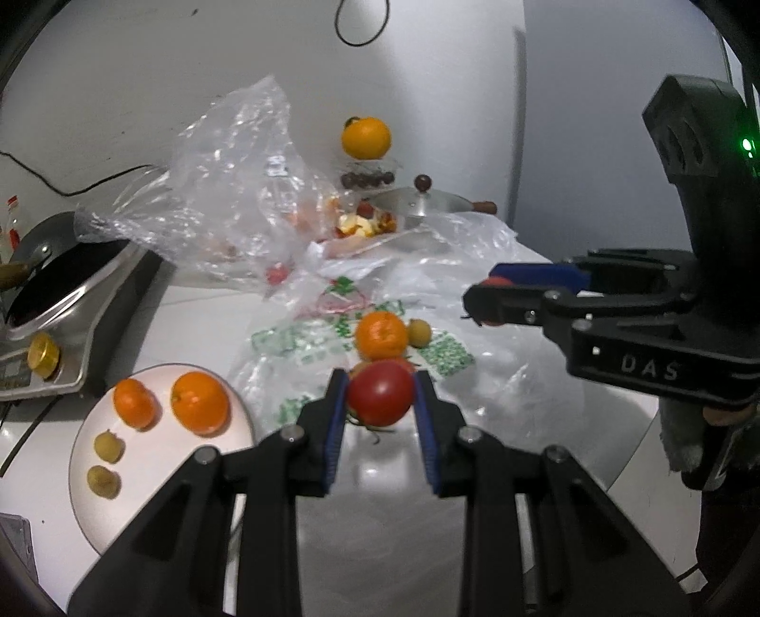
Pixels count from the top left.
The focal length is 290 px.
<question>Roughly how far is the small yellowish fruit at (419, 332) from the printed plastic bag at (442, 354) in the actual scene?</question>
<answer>29mm</answer>
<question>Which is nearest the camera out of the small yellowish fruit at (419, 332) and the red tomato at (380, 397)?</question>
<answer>The red tomato</answer>
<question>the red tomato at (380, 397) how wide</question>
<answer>28mm</answer>
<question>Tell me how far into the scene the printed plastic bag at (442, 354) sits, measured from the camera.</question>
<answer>258mm</answer>
